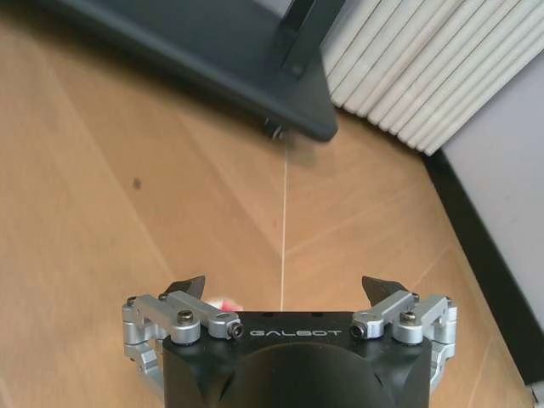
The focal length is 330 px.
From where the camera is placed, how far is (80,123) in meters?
0.39

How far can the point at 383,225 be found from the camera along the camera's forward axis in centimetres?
59.3

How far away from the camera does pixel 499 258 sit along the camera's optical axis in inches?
24.31

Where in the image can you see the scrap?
[223,303]

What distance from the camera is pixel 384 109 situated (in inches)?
30.59

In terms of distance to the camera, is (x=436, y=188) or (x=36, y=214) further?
(x=436, y=188)

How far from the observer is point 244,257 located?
0.39 meters

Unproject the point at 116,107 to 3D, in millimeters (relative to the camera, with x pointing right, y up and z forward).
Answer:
(-199, 130, 433)

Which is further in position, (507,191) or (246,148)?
(507,191)

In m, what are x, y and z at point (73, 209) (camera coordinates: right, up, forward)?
(-0.188, -0.003, 0.318)

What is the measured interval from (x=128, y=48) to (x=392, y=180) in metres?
0.56

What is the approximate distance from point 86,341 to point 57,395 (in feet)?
0.13

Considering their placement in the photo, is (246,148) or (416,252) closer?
(246,148)

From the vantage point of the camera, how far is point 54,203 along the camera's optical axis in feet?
1.02

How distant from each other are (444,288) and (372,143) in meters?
0.38

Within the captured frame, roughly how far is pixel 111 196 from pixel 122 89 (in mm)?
193

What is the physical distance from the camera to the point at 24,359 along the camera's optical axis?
0.23 metres

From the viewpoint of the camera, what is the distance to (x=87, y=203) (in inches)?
12.96
